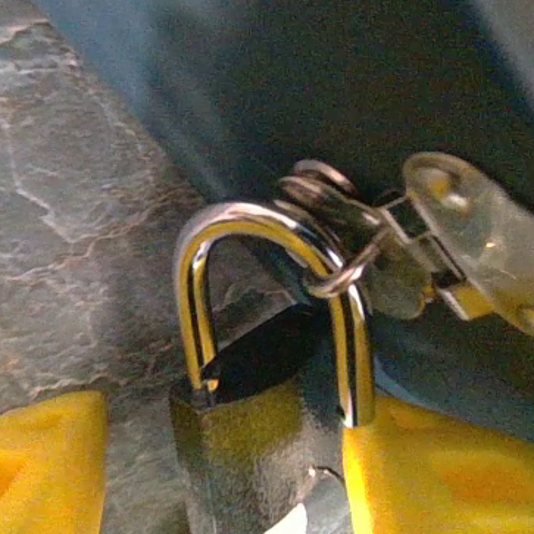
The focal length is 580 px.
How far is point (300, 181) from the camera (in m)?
0.07
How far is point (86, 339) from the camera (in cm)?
9.6
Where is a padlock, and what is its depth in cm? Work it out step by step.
Pixel: (258, 421)
Endpoints: (187, 378), (371, 378)
Size in the image = 371 − 187 = 184 px
Physical size ≈ 2.6 cm
Depth = focal length × physical size ÷ size in the image = 580 × 2.6 ÷ 184 = 8.2 cm
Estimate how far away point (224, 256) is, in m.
0.11
